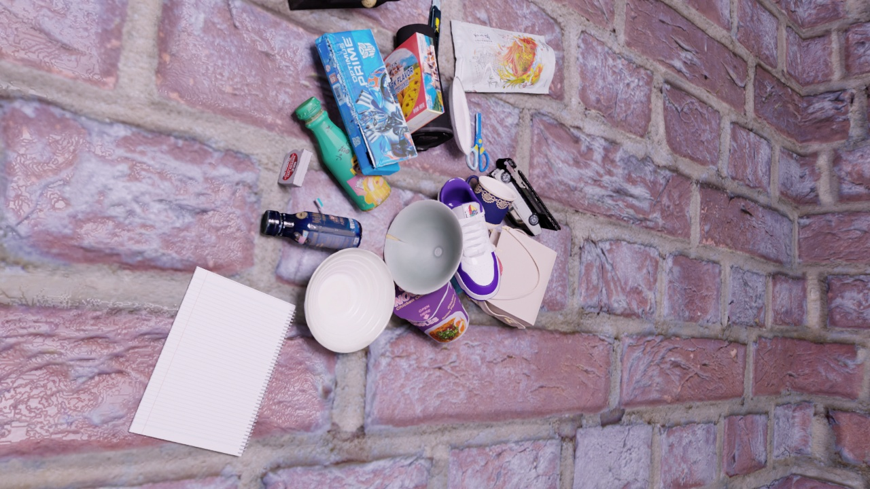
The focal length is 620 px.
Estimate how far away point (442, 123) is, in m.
1.111
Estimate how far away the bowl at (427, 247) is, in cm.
112.9
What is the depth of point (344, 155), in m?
1.028
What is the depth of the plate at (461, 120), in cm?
123.3
